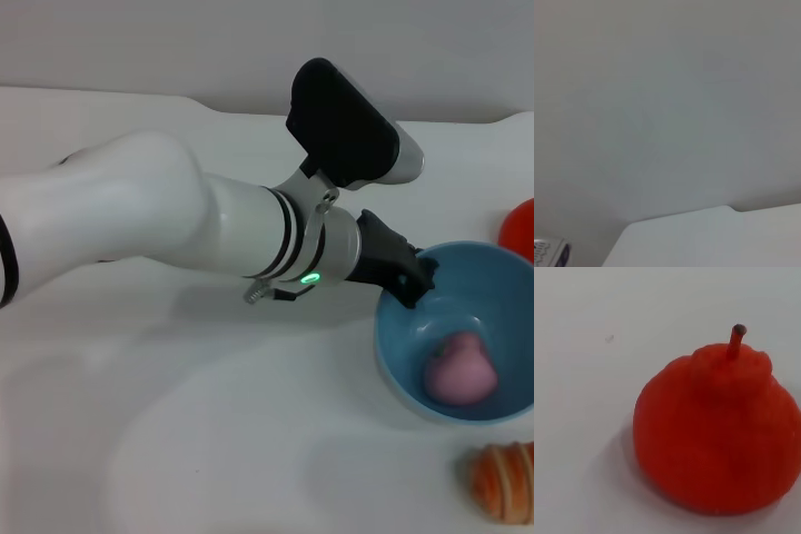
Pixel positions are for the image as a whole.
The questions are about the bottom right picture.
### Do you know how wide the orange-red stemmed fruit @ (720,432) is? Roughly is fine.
8 centimeters wide.

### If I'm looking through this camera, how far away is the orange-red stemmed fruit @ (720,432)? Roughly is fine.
About 29 centimeters from the camera.

